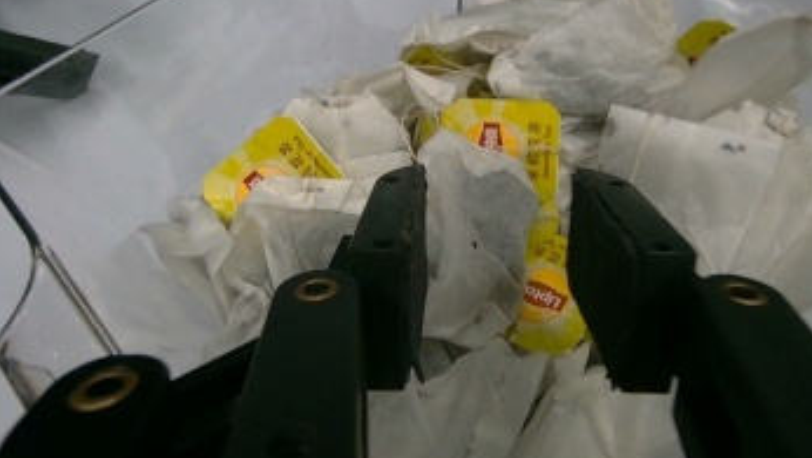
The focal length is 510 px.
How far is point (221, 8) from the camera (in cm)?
24.4
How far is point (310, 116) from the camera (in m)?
0.14
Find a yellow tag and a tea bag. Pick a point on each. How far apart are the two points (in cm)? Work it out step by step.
Yellow tag: pixel (280, 151), depth ≈ 13.2 cm
Tea bag: pixel (479, 196), depth ≈ 10.7 cm
Gap in the image plane ≈ 5.2 cm
Depth gap = 13.2 − 10.7 = 2.5 cm
Straight-line distance = √(gap in the image plane² + depth gap²) = √(5.2² + 2.5²) = 5.8 cm
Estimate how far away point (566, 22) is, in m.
0.15
